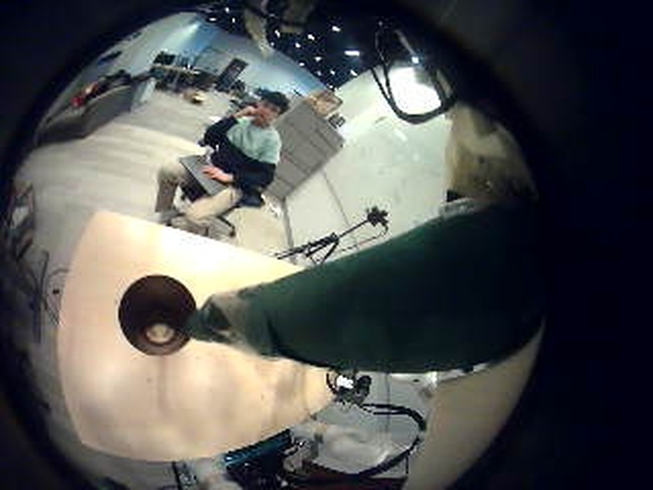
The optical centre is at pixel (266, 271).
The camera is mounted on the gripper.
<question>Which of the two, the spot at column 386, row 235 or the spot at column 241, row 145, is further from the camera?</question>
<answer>the spot at column 386, row 235</answer>
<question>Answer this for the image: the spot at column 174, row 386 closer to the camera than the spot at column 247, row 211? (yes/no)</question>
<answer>yes</answer>
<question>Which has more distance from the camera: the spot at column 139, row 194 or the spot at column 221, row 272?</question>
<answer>the spot at column 139, row 194</answer>
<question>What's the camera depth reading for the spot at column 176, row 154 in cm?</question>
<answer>136.0 centimeters</answer>
